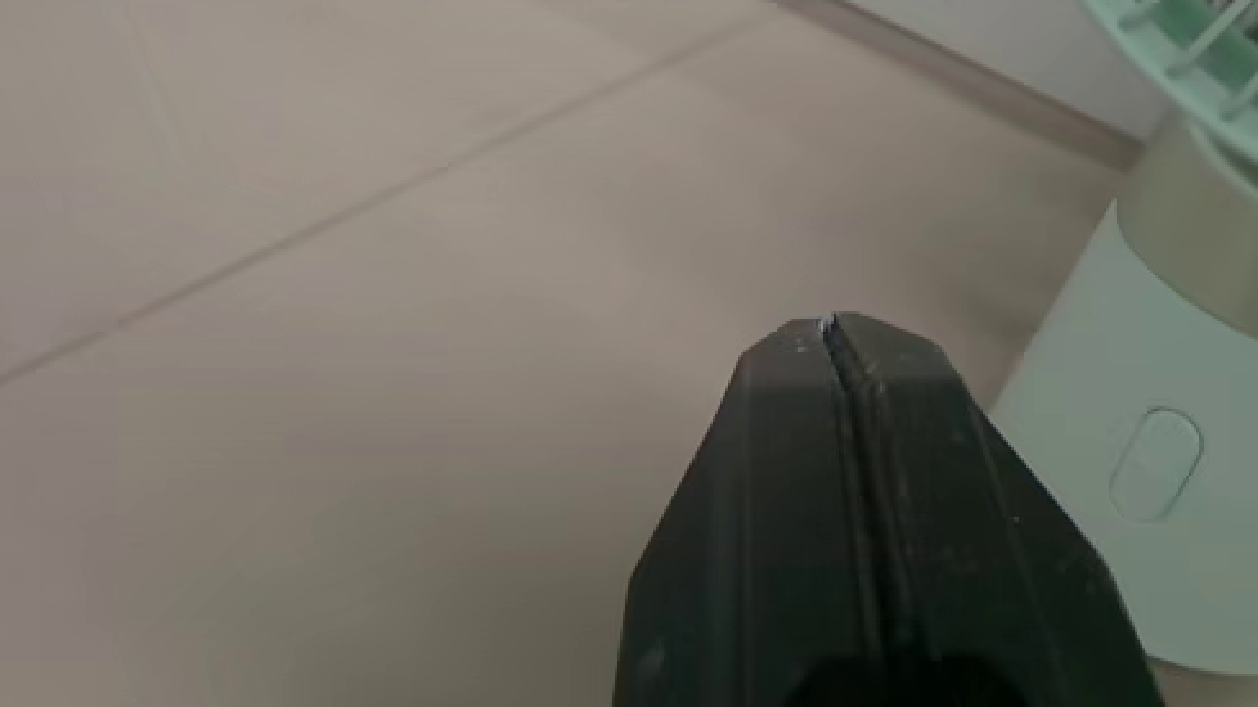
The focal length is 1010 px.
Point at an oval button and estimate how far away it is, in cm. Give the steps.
Pixel: (1156, 464)
Opposite edges: (1124, 451), (1186, 482)
Apparent size = sqrt((1186 - 1124)**2 + (482 - 451)**2) = 69 px
Actual size ~ 1.1 cm
Depth = focal length * actual size / apparent size = 1010 * 1.1 / 69 = 16.1 cm
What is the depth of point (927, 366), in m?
0.08
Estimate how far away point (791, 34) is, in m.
0.39
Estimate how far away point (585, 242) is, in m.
0.27
